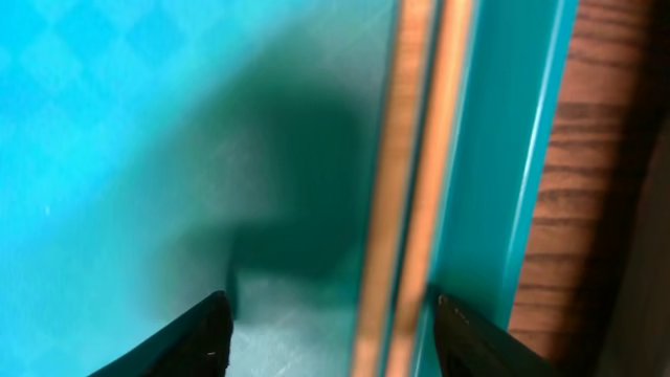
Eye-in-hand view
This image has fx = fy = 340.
Query: What's the distance from my viewpoint to the spot at <138, 155>?
Result: 0.094 m.
Query: What's the distance from my viewpoint to the spot at <455, 203>?
Result: 0.095 m.
Query: What's the distance from my viewpoint to the chopsticks at pixel <402, 157>?
Result: 0.094 m.
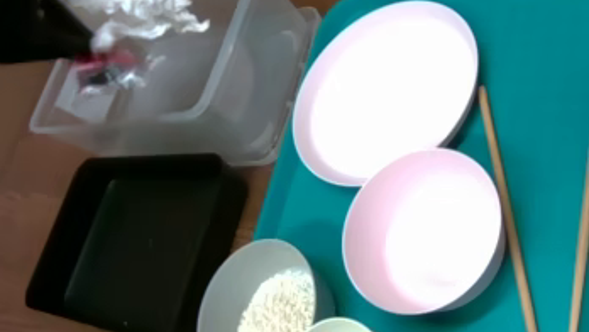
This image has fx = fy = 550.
Query: What's the distance from my viewpoint to the spot at <251, 138>?
Result: 0.541 m.
Query: What's the distance from my viewpoint to the teal tray at pixel <542, 121>?
Result: 0.394 m.
Query: What's the distance from my viewpoint to the spot at <496, 124>?
Result: 0.417 m.
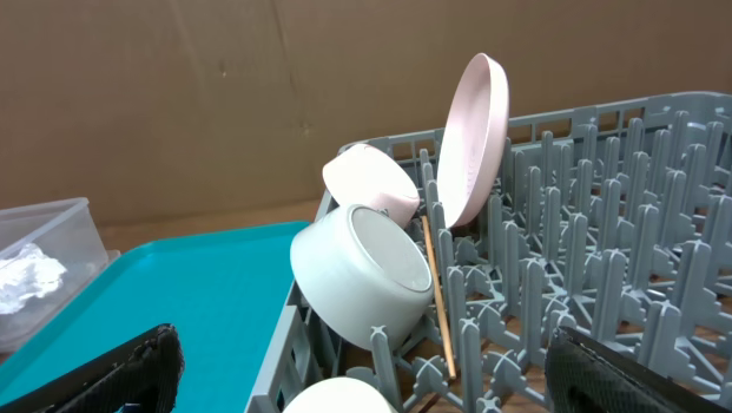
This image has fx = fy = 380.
Query: What's the distance from my viewpoint to the grey dish rack at pixel <600, 231>?
Result: 0.374 m.
Query: What's the distance from my viewpoint to the large teal tray at pixel <176, 289>?
Result: 0.471 m.
Query: What's the distance from my viewpoint to the spot at <198, 322>?
Result: 0.405 m.
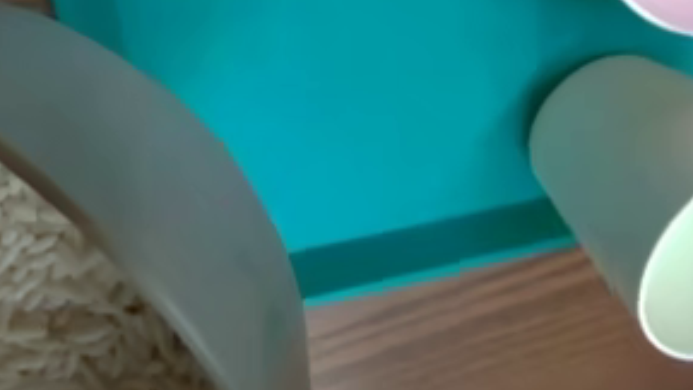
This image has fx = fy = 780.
Query: What's the distance from my viewpoint to the spot at <135, 381>?
Result: 0.122 m.
Query: What's the distance from my viewpoint to the bowl wall at pixel <186, 220>?
Result: 0.084 m.
Query: What's the distance from my viewpoint to the spot at <350, 152>?
Result: 0.266 m.
